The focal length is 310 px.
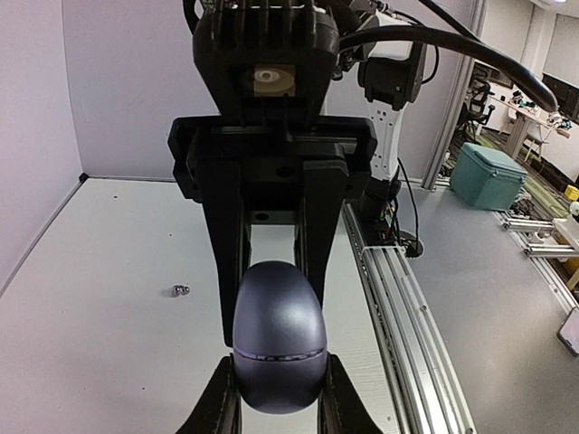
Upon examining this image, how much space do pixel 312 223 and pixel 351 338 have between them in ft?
1.323

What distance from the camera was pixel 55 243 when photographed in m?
0.547

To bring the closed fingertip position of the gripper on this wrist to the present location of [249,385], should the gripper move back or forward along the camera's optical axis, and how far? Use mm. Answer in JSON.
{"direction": "back", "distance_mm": 21}

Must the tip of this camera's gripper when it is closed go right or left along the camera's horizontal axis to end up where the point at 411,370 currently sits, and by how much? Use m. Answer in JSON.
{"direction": "right", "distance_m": 0.204}

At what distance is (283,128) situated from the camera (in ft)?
0.453

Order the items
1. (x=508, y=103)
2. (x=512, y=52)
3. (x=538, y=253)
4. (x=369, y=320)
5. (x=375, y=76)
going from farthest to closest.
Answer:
(x=512, y=52) > (x=508, y=103) > (x=538, y=253) > (x=369, y=320) > (x=375, y=76)

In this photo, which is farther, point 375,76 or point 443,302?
point 443,302

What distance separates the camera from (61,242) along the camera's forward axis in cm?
55.2

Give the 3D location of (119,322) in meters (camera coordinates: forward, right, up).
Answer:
(0.434, -0.265, -0.180)

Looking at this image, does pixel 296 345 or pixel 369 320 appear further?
pixel 369 320

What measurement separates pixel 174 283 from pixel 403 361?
1.356 feet

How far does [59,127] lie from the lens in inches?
24.87

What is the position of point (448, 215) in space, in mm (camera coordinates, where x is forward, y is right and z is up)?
(786, 475, -9)

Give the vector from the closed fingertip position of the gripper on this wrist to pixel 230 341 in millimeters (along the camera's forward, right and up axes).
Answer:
(33, -22, -4)

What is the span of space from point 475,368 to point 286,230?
479 mm

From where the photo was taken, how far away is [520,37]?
10.837 feet

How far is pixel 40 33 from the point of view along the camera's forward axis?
0.458 metres

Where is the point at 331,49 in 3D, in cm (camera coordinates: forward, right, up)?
(6.4, 1.2, 3.8)

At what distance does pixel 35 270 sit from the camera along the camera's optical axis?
1.566ft

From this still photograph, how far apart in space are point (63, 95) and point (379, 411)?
96.0cm

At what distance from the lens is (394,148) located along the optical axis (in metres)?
0.535

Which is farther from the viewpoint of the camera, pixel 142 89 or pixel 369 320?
pixel 142 89

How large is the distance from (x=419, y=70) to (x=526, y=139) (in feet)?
16.333

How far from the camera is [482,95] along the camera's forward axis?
3494 millimetres

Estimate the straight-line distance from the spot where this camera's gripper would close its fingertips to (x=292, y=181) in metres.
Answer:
0.087

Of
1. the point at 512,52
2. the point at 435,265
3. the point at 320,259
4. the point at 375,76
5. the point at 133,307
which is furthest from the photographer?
the point at 512,52
